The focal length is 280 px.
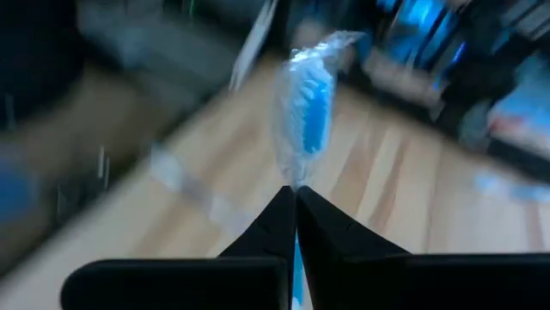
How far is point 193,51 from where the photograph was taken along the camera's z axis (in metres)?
0.545

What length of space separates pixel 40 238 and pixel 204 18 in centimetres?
51.2

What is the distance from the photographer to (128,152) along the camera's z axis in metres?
0.371

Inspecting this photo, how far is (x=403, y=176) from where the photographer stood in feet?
1.413

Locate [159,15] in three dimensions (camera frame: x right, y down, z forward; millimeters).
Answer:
(-249, -299, 607)

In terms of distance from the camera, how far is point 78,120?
391 mm

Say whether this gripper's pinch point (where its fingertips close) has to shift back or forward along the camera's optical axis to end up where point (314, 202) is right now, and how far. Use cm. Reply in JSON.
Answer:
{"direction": "back", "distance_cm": 2.1}

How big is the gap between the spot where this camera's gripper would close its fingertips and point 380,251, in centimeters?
5.1

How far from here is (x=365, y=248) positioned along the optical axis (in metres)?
0.061

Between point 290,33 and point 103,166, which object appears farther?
point 290,33

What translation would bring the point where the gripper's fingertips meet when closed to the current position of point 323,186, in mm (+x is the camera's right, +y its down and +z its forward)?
(60, 29, 284)

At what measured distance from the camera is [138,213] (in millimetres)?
324

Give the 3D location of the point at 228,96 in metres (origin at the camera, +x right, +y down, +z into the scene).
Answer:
(-0.077, -0.094, 0.477)

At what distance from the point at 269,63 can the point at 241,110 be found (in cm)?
15.6

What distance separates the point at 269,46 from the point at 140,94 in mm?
264

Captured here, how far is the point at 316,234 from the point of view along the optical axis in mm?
77

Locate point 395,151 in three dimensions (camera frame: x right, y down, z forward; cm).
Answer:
(20.2, -0.1, 46.1)

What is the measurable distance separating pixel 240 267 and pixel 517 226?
1.725 ft

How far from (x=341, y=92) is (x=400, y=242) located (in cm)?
29.5

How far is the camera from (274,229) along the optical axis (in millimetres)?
70

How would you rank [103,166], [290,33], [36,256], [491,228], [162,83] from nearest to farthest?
[36,256] → [103,166] → [491,228] → [162,83] → [290,33]

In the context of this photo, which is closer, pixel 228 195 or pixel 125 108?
pixel 228 195

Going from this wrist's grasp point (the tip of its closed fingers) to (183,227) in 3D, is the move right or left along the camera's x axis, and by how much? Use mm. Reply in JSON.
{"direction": "left", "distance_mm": 114}

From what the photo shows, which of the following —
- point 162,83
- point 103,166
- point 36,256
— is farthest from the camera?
point 162,83

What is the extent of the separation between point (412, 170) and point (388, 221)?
113mm

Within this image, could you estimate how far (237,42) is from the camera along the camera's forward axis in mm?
588

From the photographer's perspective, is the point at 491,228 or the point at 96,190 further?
the point at 491,228
